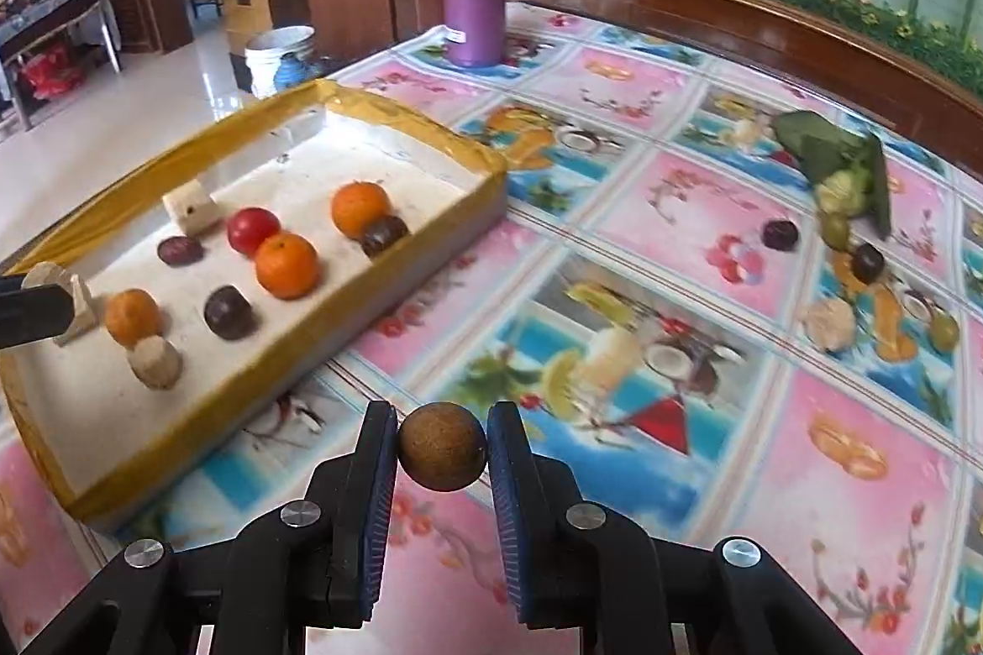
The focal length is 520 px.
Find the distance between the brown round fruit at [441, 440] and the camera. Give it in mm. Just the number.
111
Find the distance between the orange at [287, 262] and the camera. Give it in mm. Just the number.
262
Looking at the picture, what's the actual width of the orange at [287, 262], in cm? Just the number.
3.5
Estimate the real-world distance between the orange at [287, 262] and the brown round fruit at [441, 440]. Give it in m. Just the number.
0.176
